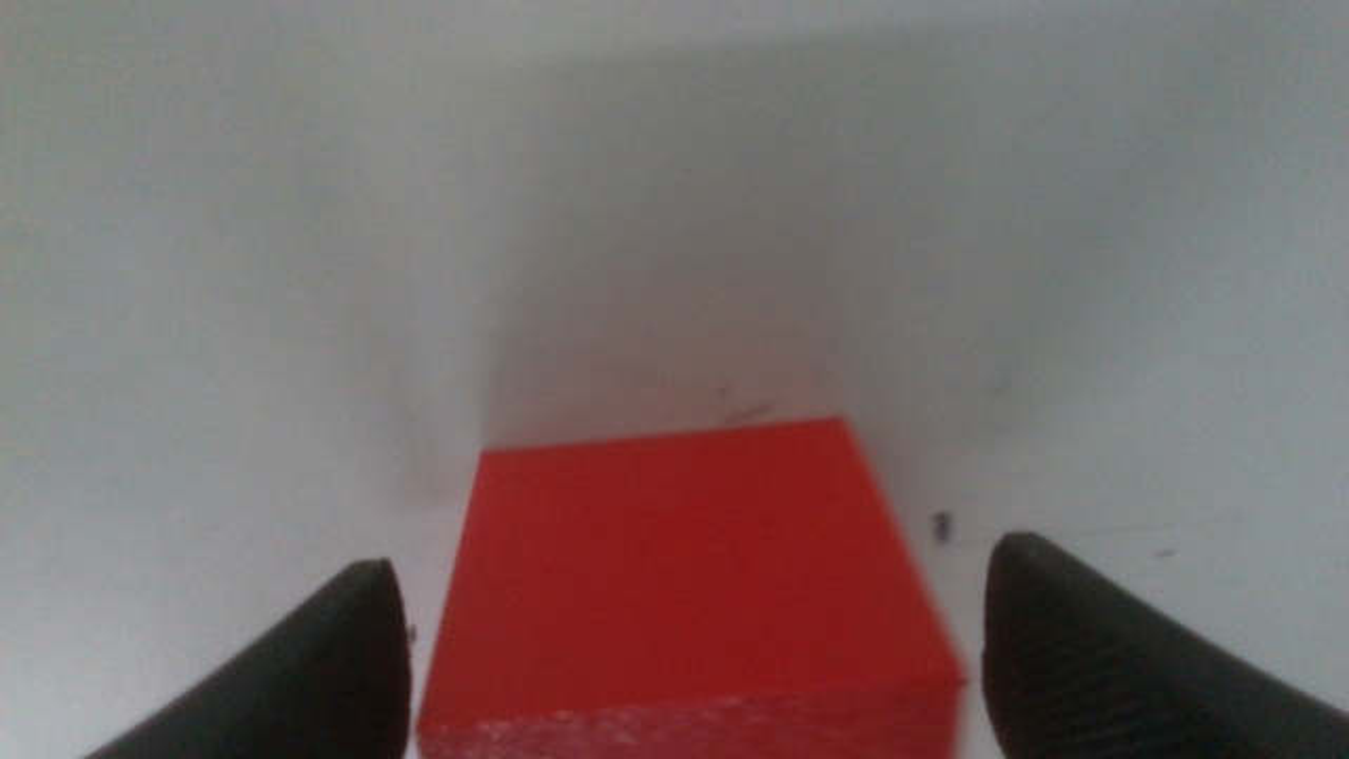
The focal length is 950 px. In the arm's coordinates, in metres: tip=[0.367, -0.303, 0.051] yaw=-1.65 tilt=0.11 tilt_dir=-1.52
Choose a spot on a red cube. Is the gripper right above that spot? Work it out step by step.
Red cube: at (686, 580)
Where the gripper would land: (715, 613)
Offset right in the picture ≈ -0.005 m
Offset up in the picture ≈ 0.011 m
Picture right, in the arm's axes = (cos(yaw), sin(yaw)) = (cos(-1.65), sin(-1.65)) = (-0.079, -0.997)
Picture up, in the arm's axes = (-sin(yaw), cos(yaw)) = (0.997, -0.079)
Move = offset right × picture right + offset up × picture up = -0.005 × (-0.079, -0.997) + 0.011 × (0.997, -0.079) = (0.011, 0.004) m
Target = tip + move = (0.367, -0.303) + (0.011, 0.004) = (0.378, -0.299) m
Distance to move = √(0.011² + 0.004²) = 0.012 m
Lined up (within 0.02 m)? 0.012 < 0.02, so yes
